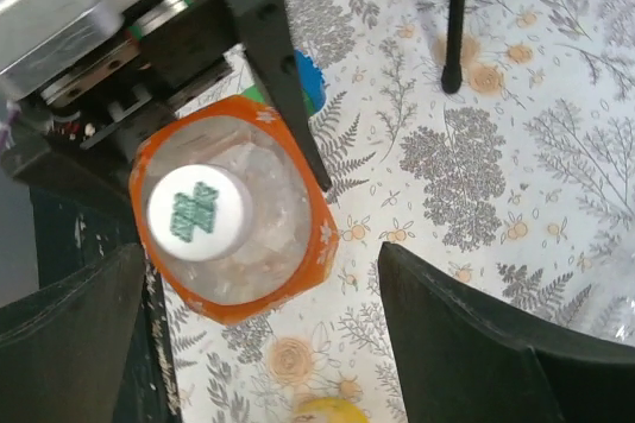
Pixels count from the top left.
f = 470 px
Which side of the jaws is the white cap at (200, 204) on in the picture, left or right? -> left
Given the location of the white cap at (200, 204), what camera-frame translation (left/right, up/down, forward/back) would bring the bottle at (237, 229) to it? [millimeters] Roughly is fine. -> left 11 mm, up 7 mm, forward 0 mm
